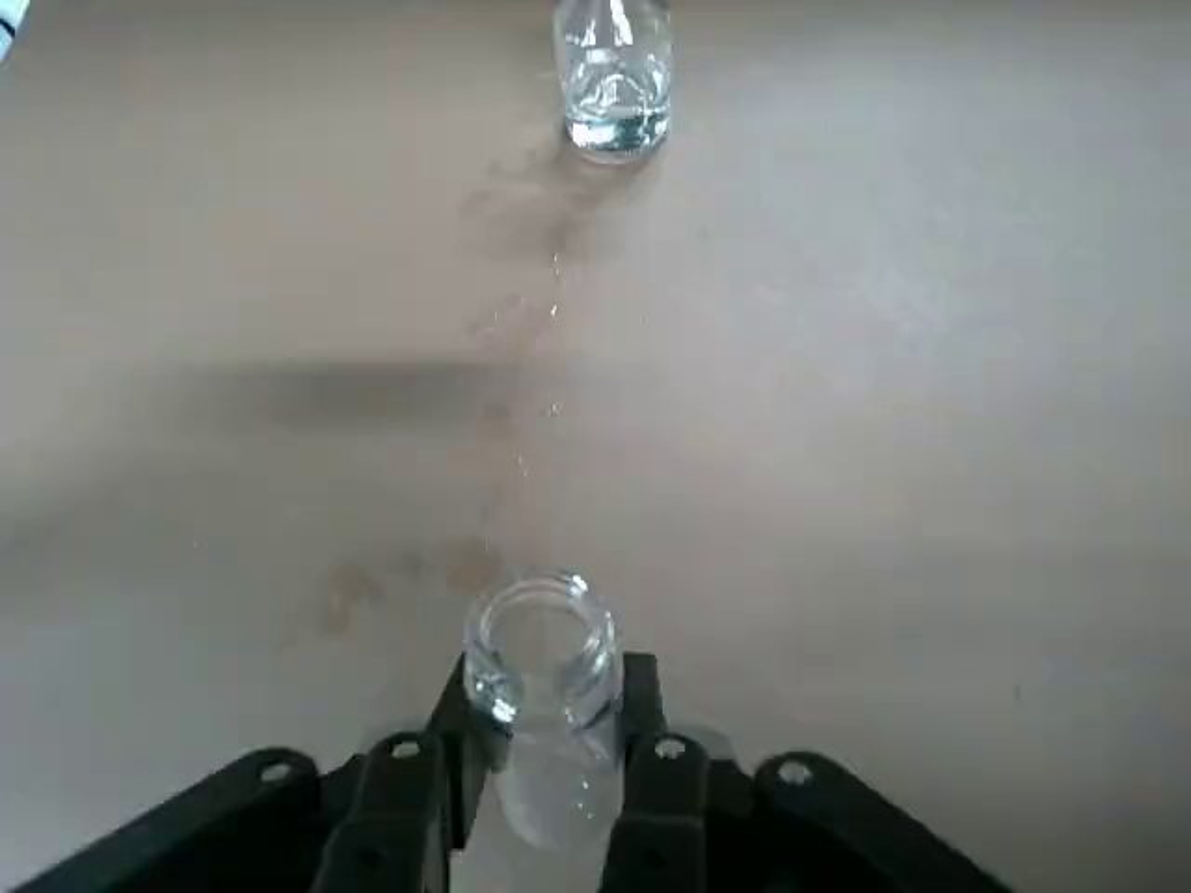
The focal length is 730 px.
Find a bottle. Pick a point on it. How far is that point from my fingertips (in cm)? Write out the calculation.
Where the fingertips would meet: pixel (560, 691), depth ≈ 15.6 cm
Bottle: pixel (615, 45), depth ≈ 33.8 cm
Forward = object depth - fingertip depth = 33.8 - 15.6 = 18.2 cm
Right of the fingertips ≈ 1.6 cm
Down from the fingertips ≈ -24.5 cm
Distance = sqrt(forward^2 + right^2 + down^2) = sqrt(18.2^2 + 1.6^2 + (-24.5)^2) = 30.6 cm
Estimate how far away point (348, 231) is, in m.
0.38
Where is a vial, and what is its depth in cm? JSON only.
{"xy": [544, 678], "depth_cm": 13.0}
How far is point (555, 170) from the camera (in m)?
0.39
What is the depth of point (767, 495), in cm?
29.8
